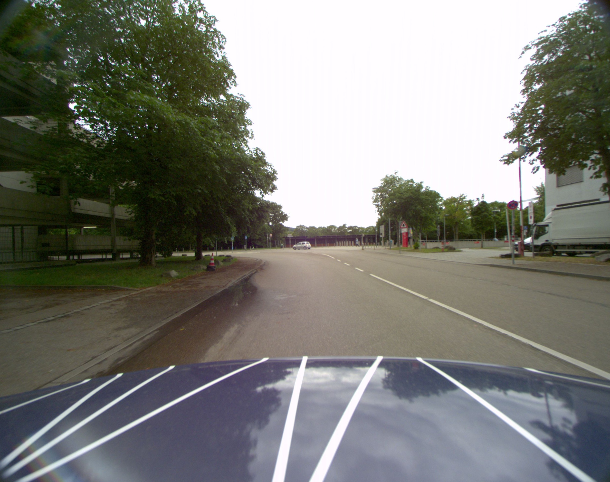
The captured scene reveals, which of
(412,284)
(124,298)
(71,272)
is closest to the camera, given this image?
(124,298)

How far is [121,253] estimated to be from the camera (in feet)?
69.2

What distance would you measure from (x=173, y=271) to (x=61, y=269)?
4.83 m

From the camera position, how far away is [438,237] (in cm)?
6319

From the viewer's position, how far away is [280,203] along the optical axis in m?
65.9

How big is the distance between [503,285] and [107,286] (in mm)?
13281

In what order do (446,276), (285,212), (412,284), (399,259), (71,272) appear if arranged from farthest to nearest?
(285,212)
(399,259)
(71,272)
(446,276)
(412,284)

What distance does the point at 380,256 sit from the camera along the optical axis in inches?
811

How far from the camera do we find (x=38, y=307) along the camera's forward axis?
5.72 m

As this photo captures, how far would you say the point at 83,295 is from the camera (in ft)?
23.5

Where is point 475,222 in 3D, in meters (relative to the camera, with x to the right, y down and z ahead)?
(22.77, -2.42, 29.48)

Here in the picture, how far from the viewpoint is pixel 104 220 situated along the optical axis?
72.6 feet

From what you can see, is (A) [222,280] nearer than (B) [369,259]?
Yes

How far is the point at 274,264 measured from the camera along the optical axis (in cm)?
1851

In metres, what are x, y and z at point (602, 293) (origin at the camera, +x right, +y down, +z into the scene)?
(7.86, 1.38, 5.80)

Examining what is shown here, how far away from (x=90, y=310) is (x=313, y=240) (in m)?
62.3

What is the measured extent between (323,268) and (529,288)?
365 inches

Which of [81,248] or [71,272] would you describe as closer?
[71,272]

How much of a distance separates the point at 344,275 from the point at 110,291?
9.00m

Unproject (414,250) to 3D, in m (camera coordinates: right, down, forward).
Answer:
(11.76, 1.09, 23.61)

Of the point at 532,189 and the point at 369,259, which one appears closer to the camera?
the point at 369,259

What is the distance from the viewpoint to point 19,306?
5.78 m

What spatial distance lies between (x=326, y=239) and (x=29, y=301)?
6293 centimetres
